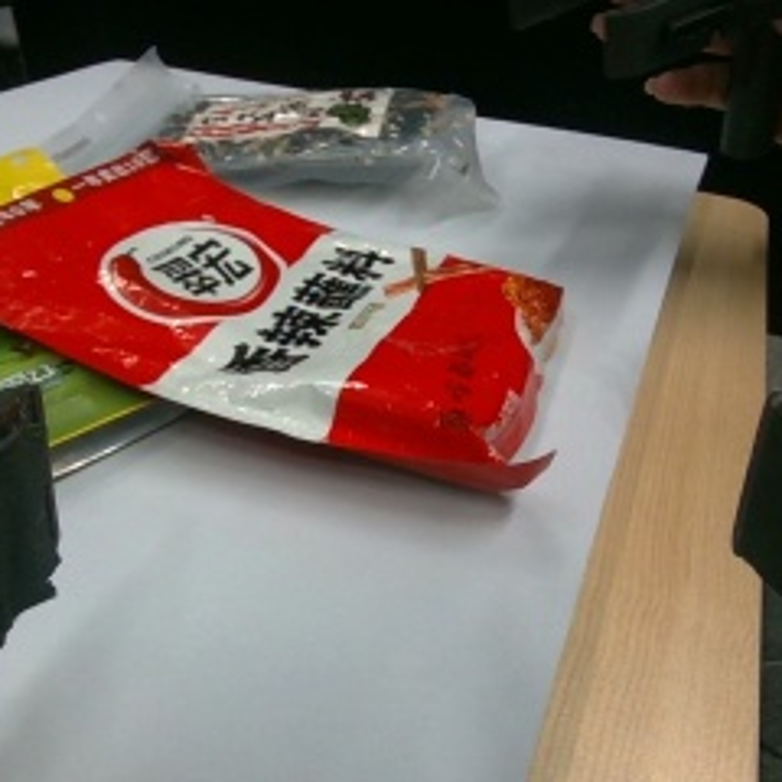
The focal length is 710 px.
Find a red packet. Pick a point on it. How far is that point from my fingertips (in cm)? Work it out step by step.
Where the fingertips would meet: pixel (389, 438), depth ≈ 11.4 cm
Red packet: pixel (356, 343), depth ≈ 23.8 cm
Ahead = object depth − fingertip depth = 23.8 − 11.4 = 12.4 cm
Right of the fingertips ≈ -0.1 cm
Down from the fingertips ≈ -2.4 cm
Straight-line distance = √(ahead² + right² + down²) = √(12.4² + (-0.1)² + (-2.4)²) = 12.6 cm
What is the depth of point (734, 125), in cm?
33.3
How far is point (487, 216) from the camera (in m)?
0.381
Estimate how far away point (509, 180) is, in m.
0.424
